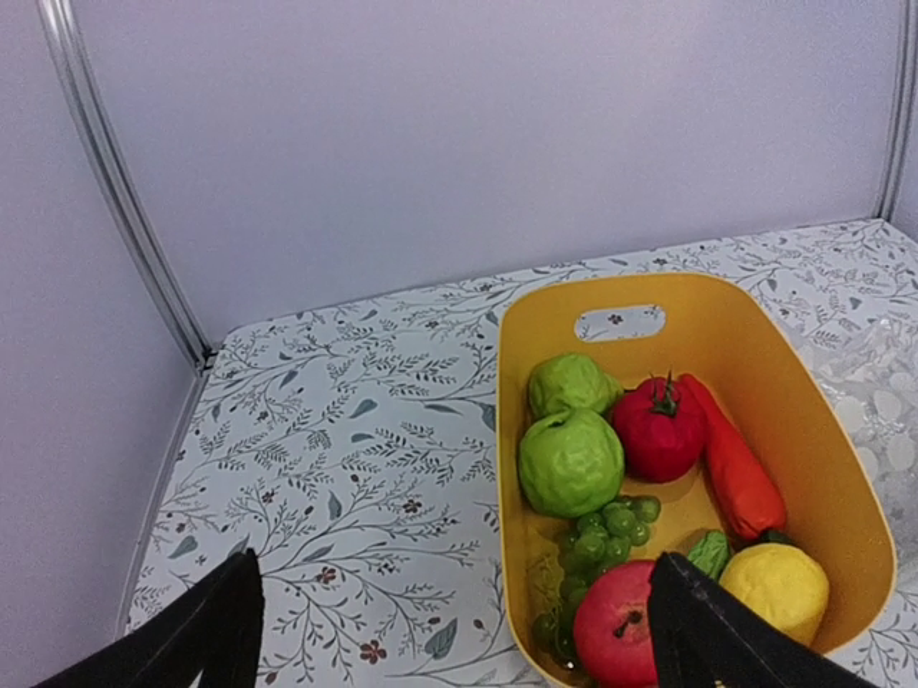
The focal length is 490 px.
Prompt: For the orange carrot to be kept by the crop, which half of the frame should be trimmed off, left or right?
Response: left

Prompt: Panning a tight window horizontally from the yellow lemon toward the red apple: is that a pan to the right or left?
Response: left

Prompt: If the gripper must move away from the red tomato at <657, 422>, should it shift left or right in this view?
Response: left

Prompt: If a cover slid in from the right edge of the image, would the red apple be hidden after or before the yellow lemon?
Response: after

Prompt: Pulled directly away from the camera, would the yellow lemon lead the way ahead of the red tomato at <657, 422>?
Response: no

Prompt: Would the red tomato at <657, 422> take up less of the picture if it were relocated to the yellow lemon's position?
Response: no

